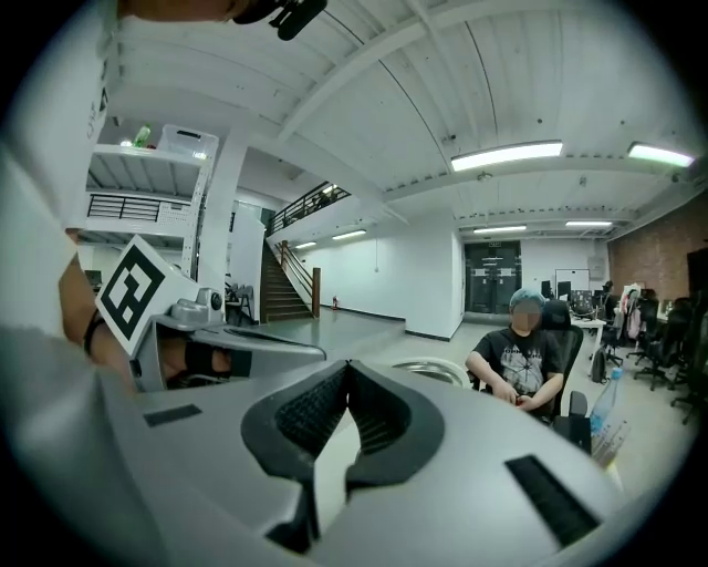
Find the distance between the surface at x=425, y=250 and the camera.
3.58 metres

How far away does the surface at x=352, y=309 sit from the point where this was shot?
4.91 metres

camera to the surface at x=448, y=372 distance pls
0.15 metres

I'm wondering how far the surface at x=339, y=292 is from the surface at x=425, y=250.
2.86 metres

what is distance of the surface at x=301, y=312 to the camera
4.04 metres

